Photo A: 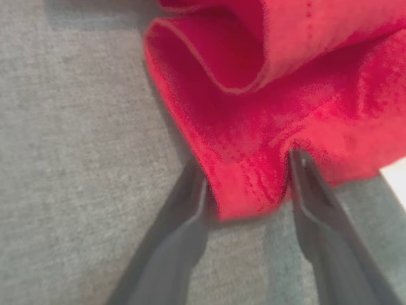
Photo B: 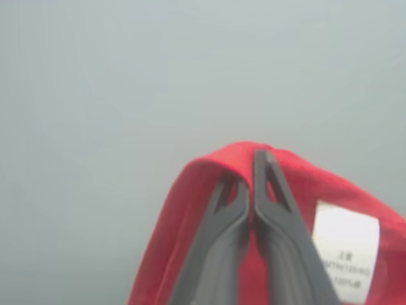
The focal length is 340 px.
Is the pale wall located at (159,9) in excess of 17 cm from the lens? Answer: yes
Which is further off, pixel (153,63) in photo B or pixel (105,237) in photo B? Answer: pixel (105,237) in photo B
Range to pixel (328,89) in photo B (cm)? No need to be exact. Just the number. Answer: 49
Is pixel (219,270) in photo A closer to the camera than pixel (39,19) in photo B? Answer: yes
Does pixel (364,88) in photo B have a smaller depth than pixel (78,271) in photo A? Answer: no
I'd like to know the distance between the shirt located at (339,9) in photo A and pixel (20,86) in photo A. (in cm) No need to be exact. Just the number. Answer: 9
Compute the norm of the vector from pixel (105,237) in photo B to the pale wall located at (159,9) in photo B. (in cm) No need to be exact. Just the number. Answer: 34
